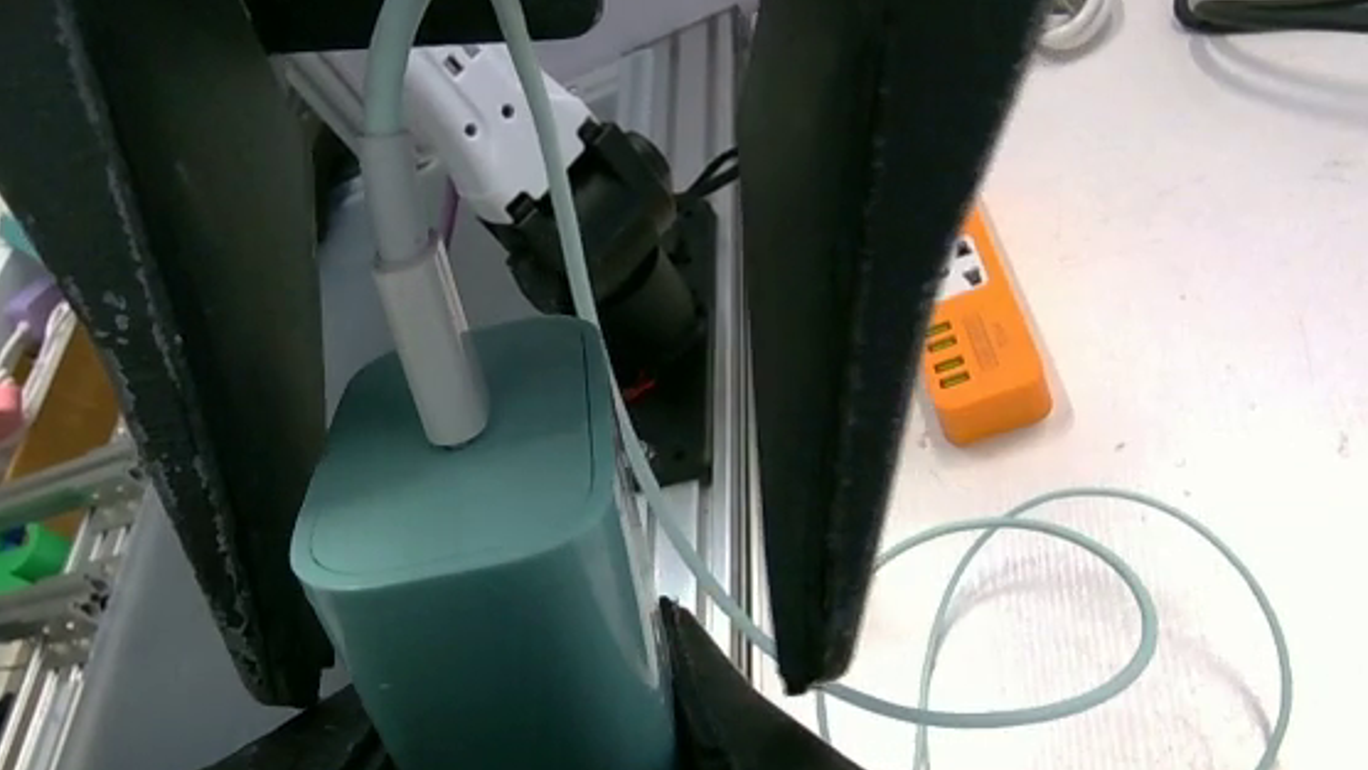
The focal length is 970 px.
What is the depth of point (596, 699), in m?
0.087
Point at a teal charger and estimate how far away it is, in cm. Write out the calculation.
Location: (473, 579)
Edges: (334, 642), (643, 582)
Apparent size = √((643 − 334)² + (642 − 582)²) = 315 px
Physical size ≈ 2.8 cm
Distance = focal length × physical size ÷ apparent size = 970 × 2.8 ÷ 315 = 8.6 cm
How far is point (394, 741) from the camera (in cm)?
8.6
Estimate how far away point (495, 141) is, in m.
0.425
